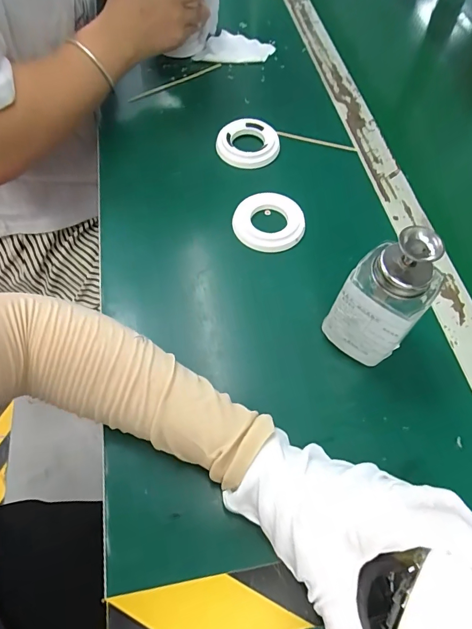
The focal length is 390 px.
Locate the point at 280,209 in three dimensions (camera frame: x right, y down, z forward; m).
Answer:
(0.046, -0.110, 0.412)

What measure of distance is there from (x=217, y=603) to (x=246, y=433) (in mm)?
110

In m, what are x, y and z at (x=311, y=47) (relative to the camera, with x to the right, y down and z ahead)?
(0.113, -0.400, 0.587)

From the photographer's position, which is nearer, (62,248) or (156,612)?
(156,612)

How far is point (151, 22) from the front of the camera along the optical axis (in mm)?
455

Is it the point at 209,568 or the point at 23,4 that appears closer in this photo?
the point at 209,568

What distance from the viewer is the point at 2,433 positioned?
1051mm

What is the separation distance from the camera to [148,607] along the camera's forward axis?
25.0 cm

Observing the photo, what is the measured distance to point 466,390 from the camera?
319 millimetres

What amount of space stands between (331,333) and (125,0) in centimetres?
44.1

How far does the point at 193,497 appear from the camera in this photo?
0.920 ft

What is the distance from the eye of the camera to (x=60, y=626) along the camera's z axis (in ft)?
1.28

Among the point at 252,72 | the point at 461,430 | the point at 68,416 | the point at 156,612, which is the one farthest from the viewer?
the point at 68,416

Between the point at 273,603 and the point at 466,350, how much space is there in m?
0.25

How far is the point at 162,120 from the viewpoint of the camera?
529 mm

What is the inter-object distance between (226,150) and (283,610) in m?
0.43

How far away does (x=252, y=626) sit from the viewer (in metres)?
0.24

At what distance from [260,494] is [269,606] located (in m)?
0.08

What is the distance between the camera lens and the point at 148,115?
21.00 inches

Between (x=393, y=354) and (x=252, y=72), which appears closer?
(x=393, y=354)

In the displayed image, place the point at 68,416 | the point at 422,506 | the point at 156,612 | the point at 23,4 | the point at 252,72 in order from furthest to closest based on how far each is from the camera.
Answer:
the point at 68,416 > the point at 252,72 > the point at 23,4 > the point at 156,612 > the point at 422,506

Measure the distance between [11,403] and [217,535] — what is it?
3.296 feet

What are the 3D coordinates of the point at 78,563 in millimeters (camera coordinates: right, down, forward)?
(-169, 267, 419)
